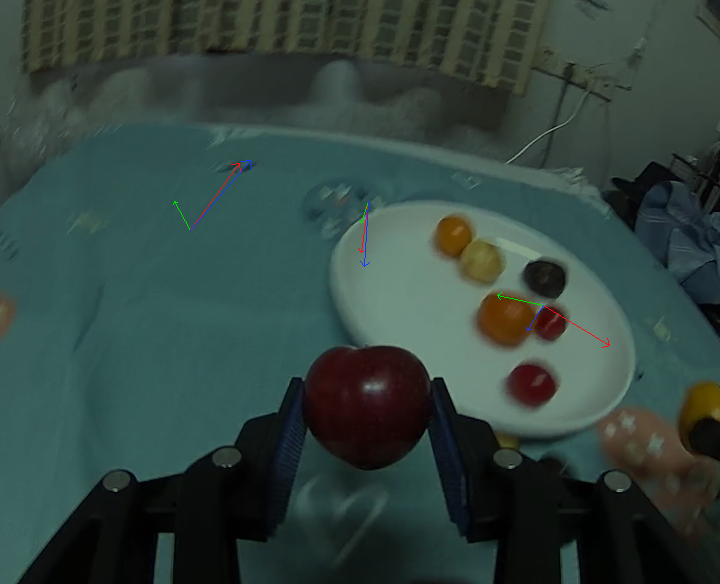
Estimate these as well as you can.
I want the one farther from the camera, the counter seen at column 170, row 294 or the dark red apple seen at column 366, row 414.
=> counter
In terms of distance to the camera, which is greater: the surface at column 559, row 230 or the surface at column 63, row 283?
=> surface at column 559, row 230
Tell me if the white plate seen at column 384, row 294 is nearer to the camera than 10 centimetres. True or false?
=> False
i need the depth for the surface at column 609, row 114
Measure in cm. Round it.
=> 97
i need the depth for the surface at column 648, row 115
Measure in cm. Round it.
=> 95
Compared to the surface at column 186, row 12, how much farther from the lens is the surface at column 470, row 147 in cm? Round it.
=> 44
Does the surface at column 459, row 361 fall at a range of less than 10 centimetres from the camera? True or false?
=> False
